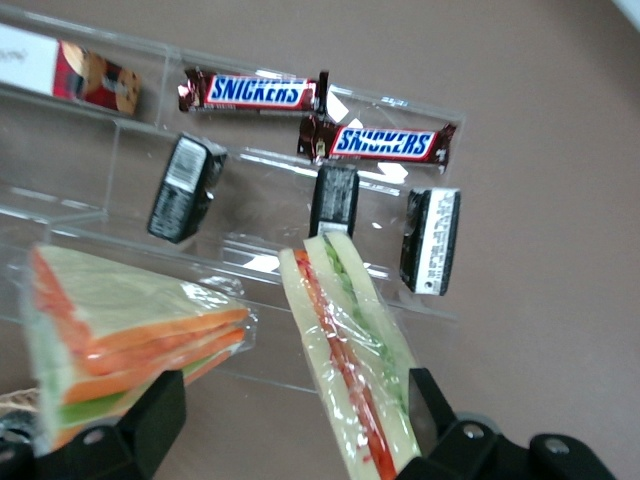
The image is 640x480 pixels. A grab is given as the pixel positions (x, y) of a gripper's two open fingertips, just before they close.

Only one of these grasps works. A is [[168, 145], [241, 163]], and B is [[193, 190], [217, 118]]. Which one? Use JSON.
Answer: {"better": "A", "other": "finger_hits_object"}

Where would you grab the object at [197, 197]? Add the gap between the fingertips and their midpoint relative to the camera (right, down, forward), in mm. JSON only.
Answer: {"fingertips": [[176, 245], [202, 131]], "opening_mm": 89, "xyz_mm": [-102, -39, 292]}

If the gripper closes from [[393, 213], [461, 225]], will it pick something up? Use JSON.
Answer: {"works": true}

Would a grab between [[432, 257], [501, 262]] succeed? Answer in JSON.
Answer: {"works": false, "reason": "finger_hits_object"}

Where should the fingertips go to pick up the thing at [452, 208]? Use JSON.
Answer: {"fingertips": [[389, 235], [458, 243]]}

